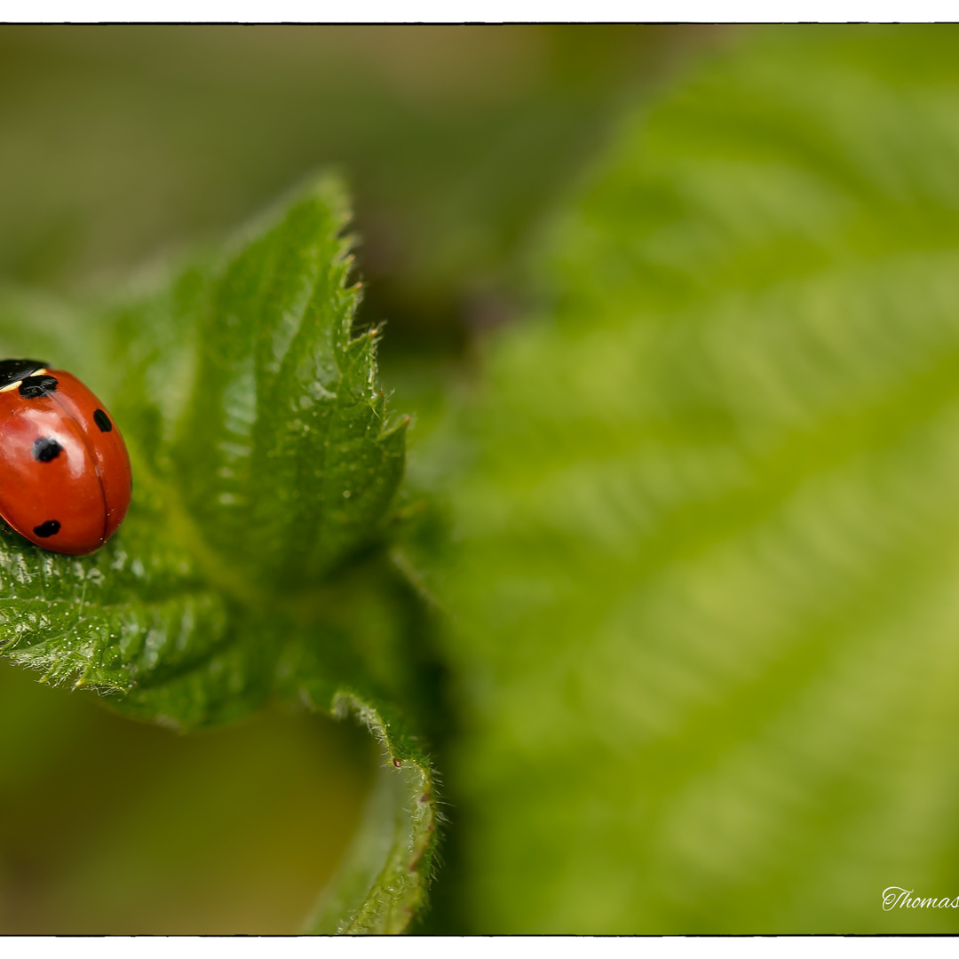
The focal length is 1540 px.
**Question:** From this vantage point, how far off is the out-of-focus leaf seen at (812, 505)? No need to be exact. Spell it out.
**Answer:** Sixty-two millimetres.

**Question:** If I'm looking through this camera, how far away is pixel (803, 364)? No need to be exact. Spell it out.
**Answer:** Sixty-four millimetres.

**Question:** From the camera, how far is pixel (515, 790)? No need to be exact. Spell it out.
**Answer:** Sixty-two millimetres.

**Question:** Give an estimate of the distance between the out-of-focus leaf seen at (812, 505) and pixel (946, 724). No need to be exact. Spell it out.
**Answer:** Ten millimetres.

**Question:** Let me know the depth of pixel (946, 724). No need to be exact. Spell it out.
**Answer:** Sixty-one millimetres.

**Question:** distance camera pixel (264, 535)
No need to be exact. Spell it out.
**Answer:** Sixty millimetres.

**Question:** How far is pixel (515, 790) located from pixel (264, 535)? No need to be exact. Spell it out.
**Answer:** Fifteen millimetres.

